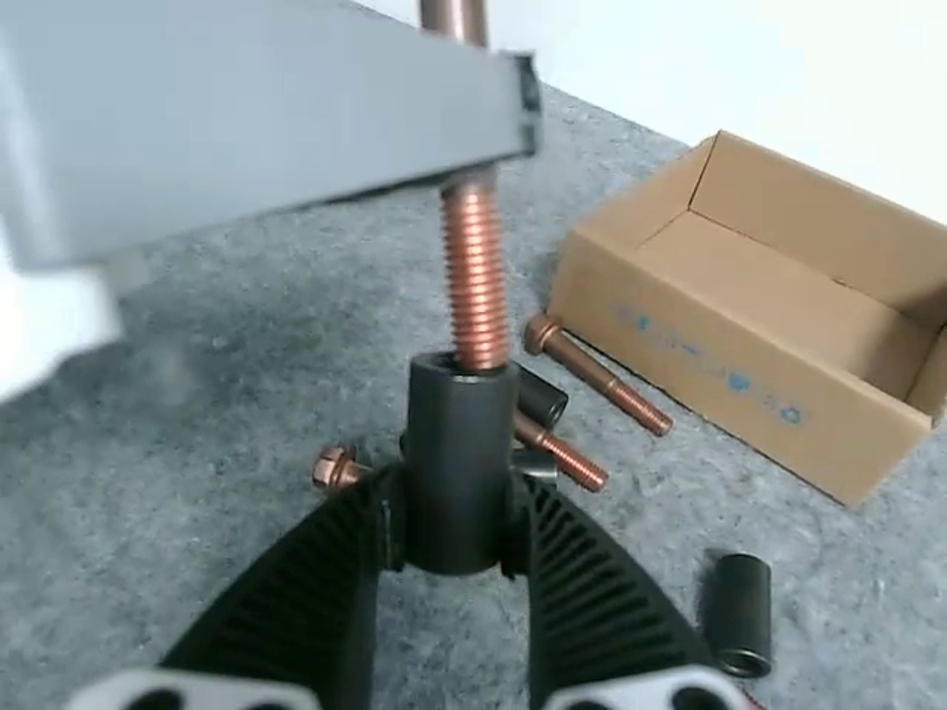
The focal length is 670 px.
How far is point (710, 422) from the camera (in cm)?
27.6
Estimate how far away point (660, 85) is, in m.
0.45
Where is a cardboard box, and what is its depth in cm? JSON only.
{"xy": [774, 295], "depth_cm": 34.5}
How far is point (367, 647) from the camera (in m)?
0.09
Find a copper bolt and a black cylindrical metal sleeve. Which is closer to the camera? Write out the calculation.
Copper bolt: at (543, 336), depth ≈ 28.9 cm
Black cylindrical metal sleeve: at (459, 443), depth ≈ 11.3 cm
Comparison: 11.3 < 28.9
Closer to the camera: black cylindrical metal sleeve
